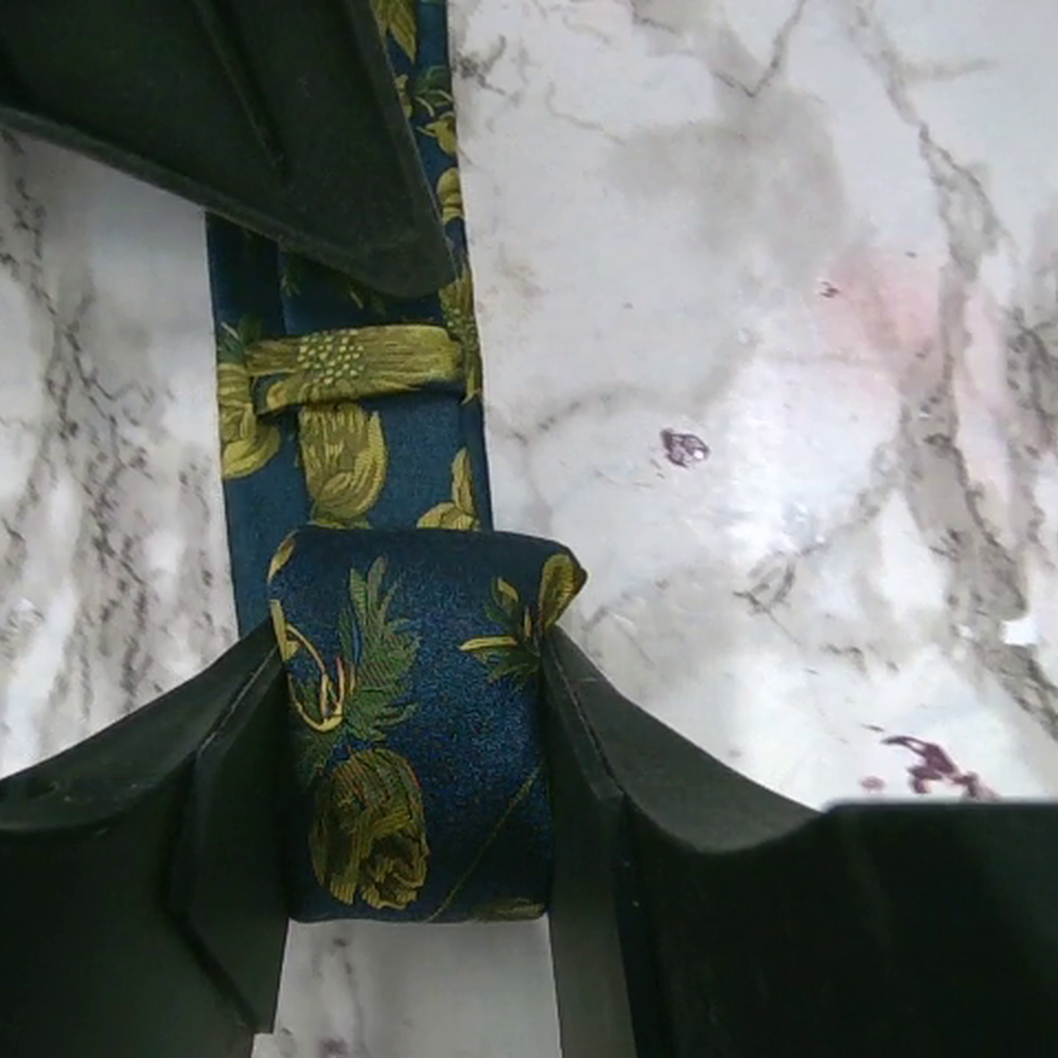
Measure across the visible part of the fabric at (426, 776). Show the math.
Real size: about 5.4 cm
Edges: (426, 532), (426, 920)
Size in pixels = 920 - 532 = 388 px
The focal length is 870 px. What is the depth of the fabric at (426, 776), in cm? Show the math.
Depth = focal length * real size / size in pixels = 870 * 5.4 / 388 = 12.1 cm
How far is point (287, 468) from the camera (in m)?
0.172
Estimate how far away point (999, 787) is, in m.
0.167
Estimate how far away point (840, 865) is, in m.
0.033
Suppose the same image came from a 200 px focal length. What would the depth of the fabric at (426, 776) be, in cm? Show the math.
Depth = focal length * real size / size in pixels = 200 * 5.4 / 388 = 2.8 cm
